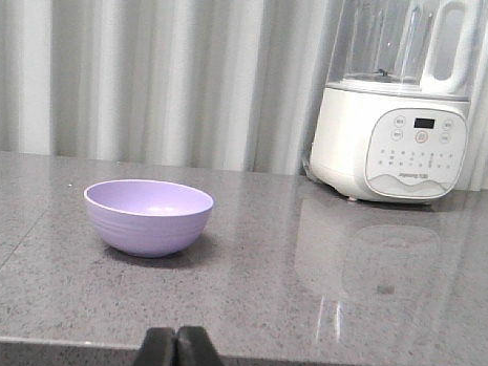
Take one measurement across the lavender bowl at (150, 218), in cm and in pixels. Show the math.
Real size ≈ 11.5 cm
Edge pixels: (88, 212), (205, 225)
Size in pixels = √((205 − 88)² + (225 − 212)²) = 118 px
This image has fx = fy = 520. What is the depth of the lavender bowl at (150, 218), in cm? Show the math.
Distance = focal length × real size / size in pixels = 520 × 11.5 / 118 = 50.7 cm
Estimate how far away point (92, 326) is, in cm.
39.3
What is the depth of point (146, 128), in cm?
98.8
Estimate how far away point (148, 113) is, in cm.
97.9
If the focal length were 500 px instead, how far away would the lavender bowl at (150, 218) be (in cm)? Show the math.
Distance = focal length × real size / size in pixels = 500 × 11.5 / 118 = 48.7 cm
